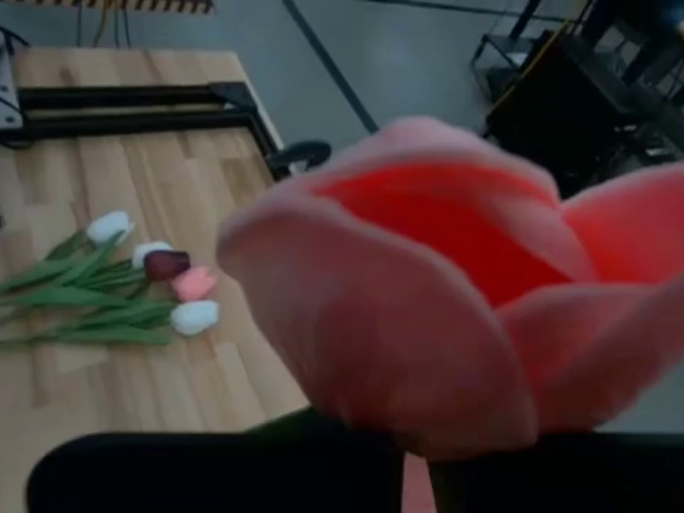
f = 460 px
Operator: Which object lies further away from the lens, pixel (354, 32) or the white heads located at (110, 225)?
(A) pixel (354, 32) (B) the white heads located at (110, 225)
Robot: (A) pixel (354, 32)
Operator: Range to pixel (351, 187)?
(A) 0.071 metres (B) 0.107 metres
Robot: (A) 0.071 metres
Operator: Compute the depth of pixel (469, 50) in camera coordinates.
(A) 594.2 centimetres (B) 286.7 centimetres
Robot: (B) 286.7 centimetres
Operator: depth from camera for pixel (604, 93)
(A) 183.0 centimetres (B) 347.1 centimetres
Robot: (A) 183.0 centimetres
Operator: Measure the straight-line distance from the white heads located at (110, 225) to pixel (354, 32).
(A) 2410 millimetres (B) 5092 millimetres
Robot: (A) 2410 millimetres
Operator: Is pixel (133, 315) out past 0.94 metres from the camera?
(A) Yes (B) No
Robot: (B) No
